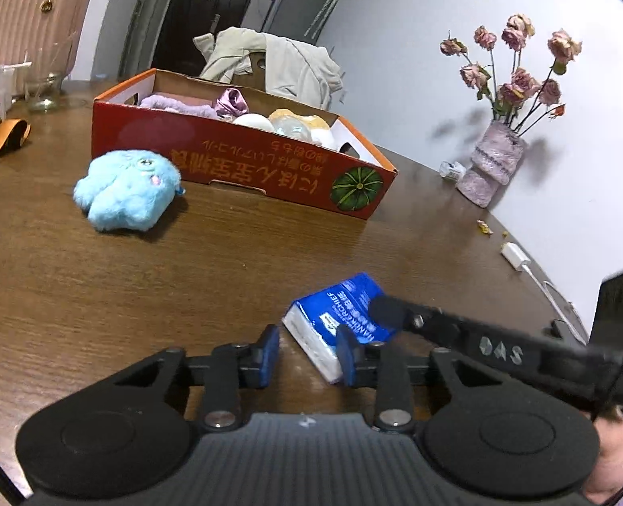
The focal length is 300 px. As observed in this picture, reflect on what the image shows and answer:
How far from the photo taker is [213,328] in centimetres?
16.9

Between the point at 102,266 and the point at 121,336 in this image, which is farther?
the point at 102,266

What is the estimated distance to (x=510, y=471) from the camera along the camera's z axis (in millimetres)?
34

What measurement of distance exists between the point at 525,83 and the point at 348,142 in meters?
0.506

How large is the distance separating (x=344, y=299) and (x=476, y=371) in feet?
0.391

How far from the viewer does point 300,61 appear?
987 mm

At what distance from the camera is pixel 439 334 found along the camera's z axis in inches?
5.21

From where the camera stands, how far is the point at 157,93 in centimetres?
37.3

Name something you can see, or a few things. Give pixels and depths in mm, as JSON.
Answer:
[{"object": "beige coat", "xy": [270, 59], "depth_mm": 956}, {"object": "tissue pack", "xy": [338, 315], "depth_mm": 181}, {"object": "fluffy light-blue plush toy", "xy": [128, 189], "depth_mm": 184}, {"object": "red cardboard box", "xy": [246, 171], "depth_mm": 283}]

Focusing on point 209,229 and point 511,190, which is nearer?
point 209,229

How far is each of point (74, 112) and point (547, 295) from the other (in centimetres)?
91.1

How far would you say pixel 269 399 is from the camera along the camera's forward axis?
14.9cm

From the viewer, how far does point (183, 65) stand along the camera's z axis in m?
3.570

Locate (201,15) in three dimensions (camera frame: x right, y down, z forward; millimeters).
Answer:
(-1577, -3471, 3103)

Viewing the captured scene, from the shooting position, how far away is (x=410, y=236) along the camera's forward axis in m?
0.381

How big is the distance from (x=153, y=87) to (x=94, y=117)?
22.0 cm

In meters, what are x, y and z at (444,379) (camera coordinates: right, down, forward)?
(0.038, 0.036, 0.075)

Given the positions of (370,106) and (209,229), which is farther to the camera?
(370,106)
